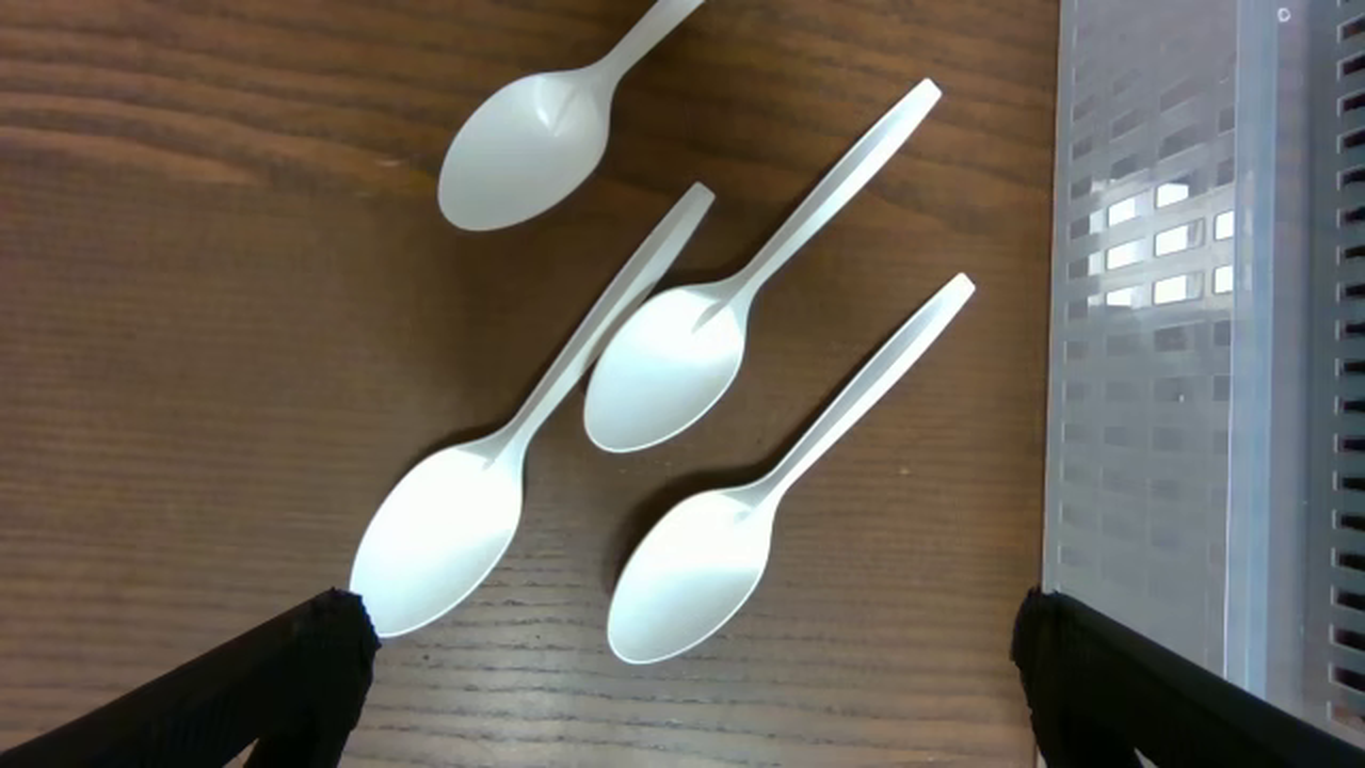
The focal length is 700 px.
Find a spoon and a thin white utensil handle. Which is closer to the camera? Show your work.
Spoon: pixel (675, 350), depth ≈ 21.3 cm
Thin white utensil handle: pixel (922, 329), depth ≈ 23.5 cm
Compare the depths: 21.3 < 23.5
Closer to the camera: spoon
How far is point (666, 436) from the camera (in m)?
0.21
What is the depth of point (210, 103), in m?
0.20
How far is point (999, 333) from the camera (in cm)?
24.0
